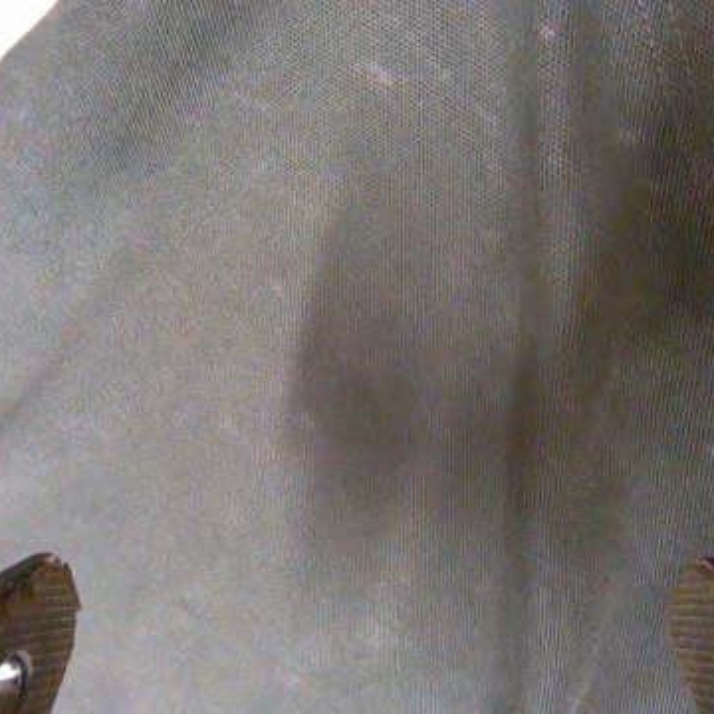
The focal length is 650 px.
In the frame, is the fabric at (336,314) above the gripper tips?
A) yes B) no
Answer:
A
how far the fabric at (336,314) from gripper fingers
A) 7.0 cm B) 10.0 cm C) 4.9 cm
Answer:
A
